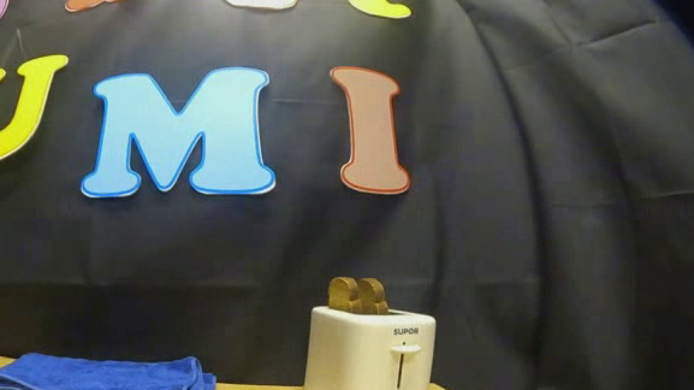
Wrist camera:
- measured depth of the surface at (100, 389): 373 millimeters
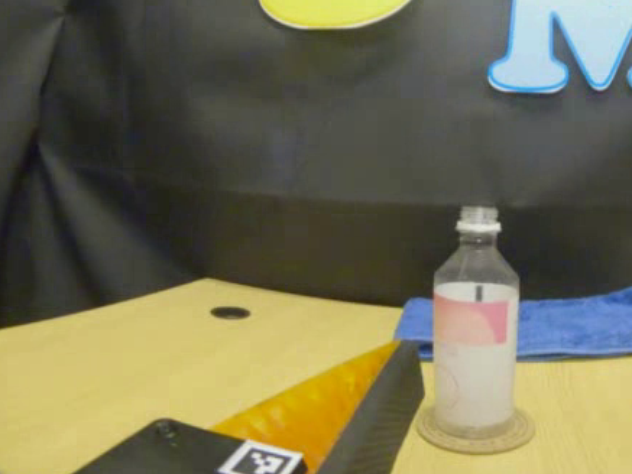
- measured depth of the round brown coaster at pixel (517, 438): 312 millimeters
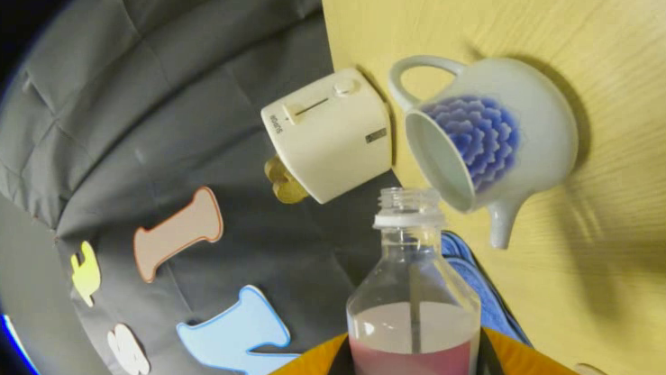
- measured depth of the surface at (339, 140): 391 millimeters
